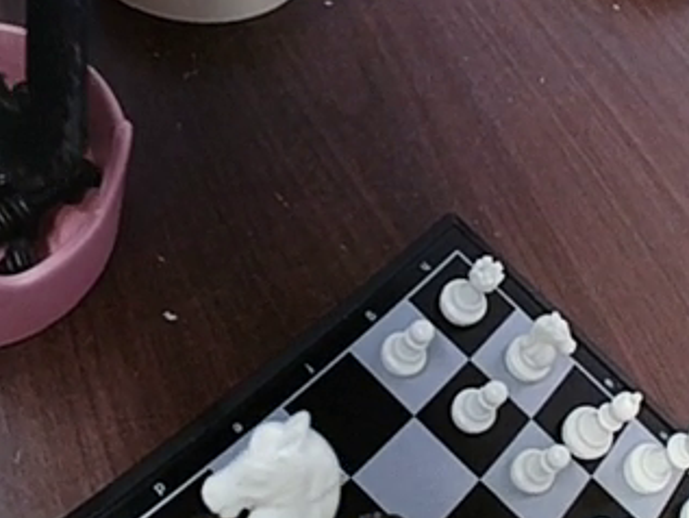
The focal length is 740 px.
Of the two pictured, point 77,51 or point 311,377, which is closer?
point 77,51

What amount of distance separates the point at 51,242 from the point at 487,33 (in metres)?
0.258

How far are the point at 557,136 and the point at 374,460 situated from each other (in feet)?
0.660

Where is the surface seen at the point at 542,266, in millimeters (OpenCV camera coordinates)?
(86, 4, 313)

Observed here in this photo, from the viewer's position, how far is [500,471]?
0.243 meters

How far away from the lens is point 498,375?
0.262 meters

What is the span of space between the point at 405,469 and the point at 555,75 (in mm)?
242

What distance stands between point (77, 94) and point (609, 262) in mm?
266

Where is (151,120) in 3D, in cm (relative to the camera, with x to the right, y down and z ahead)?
(-8.2, -5.8, 30.1)

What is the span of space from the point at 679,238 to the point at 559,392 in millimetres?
131

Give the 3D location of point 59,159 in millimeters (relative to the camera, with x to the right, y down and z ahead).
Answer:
(-50, -17, 122)

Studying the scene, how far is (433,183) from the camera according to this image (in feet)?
1.057

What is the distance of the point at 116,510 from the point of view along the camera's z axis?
20.6cm

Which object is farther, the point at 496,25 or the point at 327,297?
the point at 496,25

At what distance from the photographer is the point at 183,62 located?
12.72 inches

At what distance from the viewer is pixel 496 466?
243 millimetres

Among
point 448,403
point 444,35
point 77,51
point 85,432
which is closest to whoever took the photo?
point 77,51

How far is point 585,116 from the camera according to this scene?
0.371 m

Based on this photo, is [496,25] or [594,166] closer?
[594,166]

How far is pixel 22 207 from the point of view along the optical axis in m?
0.236

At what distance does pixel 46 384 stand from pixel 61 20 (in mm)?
154

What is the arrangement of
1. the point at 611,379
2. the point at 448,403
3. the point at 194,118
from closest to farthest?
the point at 448,403 → the point at 611,379 → the point at 194,118

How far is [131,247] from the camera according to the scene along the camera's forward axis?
0.270m
